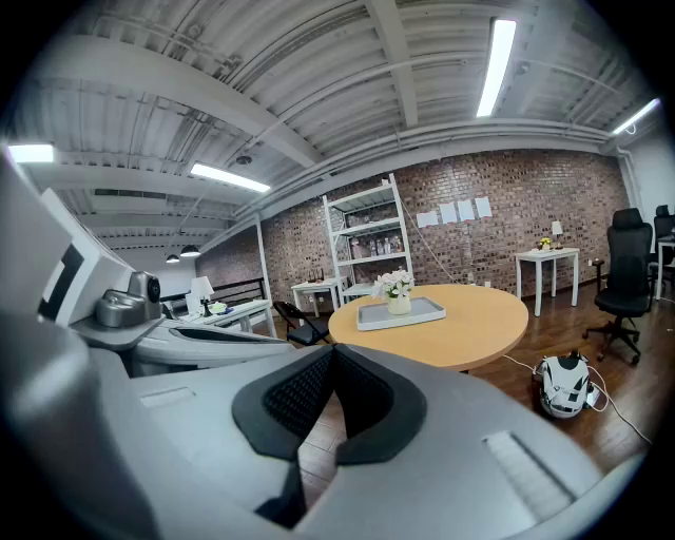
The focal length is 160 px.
Is the surface at (479, 277) more remote from the camera than the flower seen at (398, 288)? Answer yes or no.
yes
Which is the more faraway one, the surface at (269, 176) or the surface at (471, 174)?
surface at (269, 176)
Checking: how far is the flower seen at (398, 288) from the surface at (364, 131) (cm)? Number only.
264
Now find how far the surface at (306, 246) is from the surface at (471, 174). In cm, please. Number only.
312
depth of the surface at (306, 246)
In cm, please. Number only.
311
camera-to-surface at (364, 131) minus camera-to-surface at (416, 322) (cm)? Number only.
145
In this picture, how far from the camera is the surface at (458, 191) (cm)? Number only.
190
